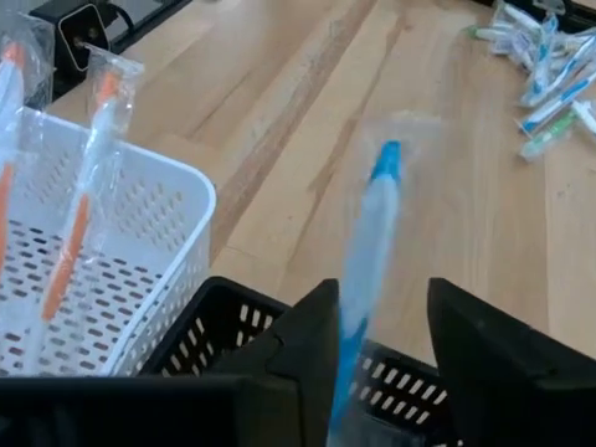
In this shot, the vertical image direction of the toothbrush near 99,140 with respect to the white perforated plastic basket near 147,275 is up.
Increasing the gripper's distance from the black basket near 230,312 requires a lateral move to the right.
Carrying the black basket near 230,312 to the toothbrush near 99,140 means a horizontal move to the left in the frame.
The correct sideways move for the gripper to line up with the white perforated plastic basket near 147,275 is to the left.
The vertical direction in the image that takes the gripper away from the black basket near 230,312 is up.
